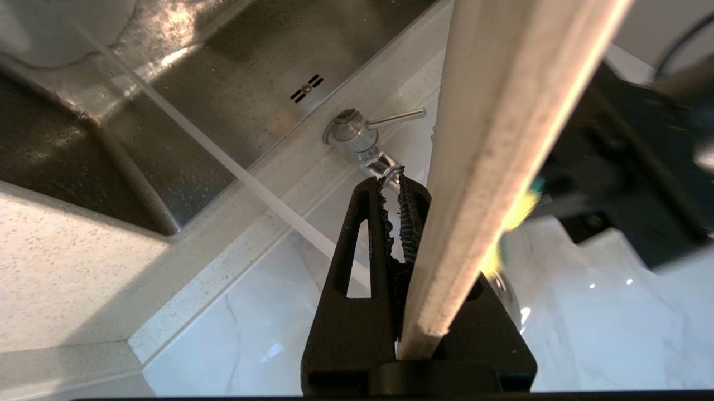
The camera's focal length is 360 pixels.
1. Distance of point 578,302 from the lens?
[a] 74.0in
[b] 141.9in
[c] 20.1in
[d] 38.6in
c
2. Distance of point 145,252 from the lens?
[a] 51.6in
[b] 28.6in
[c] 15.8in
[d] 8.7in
c
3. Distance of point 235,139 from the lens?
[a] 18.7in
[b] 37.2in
a
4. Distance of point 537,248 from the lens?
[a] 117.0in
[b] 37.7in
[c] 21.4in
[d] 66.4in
c
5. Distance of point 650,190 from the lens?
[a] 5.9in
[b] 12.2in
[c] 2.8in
a
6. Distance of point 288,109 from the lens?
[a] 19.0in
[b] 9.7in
a
